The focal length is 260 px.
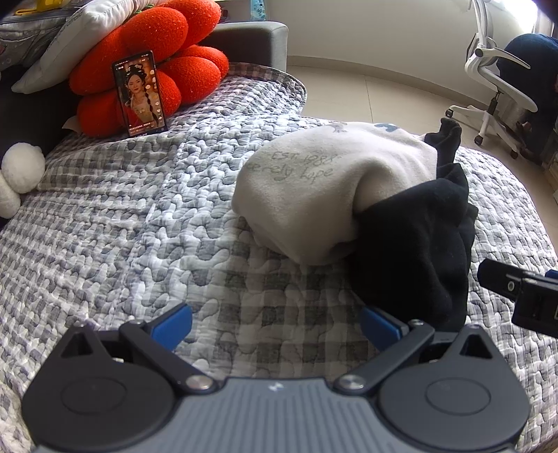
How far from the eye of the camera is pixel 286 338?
19.3cm

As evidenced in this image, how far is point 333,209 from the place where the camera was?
0.521ft

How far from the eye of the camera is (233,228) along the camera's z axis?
25.0cm

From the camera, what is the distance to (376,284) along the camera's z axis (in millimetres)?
159

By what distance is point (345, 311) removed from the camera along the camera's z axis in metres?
0.203

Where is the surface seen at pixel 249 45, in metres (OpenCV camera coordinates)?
(-0.066, -0.512, 0.519)

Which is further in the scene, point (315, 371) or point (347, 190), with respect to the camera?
point (315, 371)

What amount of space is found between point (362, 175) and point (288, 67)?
2.083m

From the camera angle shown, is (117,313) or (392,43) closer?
(117,313)

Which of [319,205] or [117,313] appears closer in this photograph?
[319,205]

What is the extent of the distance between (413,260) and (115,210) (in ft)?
1.128

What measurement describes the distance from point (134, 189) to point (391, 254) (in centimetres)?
32.6

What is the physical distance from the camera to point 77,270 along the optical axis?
24.9cm

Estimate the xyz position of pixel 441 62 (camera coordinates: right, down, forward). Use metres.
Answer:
(1.323, -1.459, 1.361)

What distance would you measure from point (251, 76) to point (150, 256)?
570mm

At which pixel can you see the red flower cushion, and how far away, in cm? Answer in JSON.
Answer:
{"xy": [167, 45], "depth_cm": 33.7}

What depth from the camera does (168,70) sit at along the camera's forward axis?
40.2 cm

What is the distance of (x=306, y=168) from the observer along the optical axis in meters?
0.181
